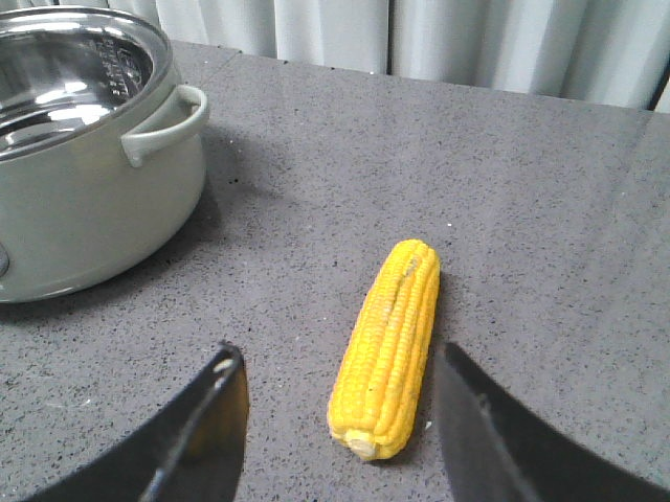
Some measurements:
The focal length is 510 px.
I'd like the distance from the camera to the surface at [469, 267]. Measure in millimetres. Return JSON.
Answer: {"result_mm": 406}
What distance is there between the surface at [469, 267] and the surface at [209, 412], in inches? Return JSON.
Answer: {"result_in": 13.5}
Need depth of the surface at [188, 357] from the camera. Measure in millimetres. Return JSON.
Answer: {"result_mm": 351}
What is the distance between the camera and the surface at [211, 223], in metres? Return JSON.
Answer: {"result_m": 0.449}
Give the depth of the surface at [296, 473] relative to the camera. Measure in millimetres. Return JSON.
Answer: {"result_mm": 295}
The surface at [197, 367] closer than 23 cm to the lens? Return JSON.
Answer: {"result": false}
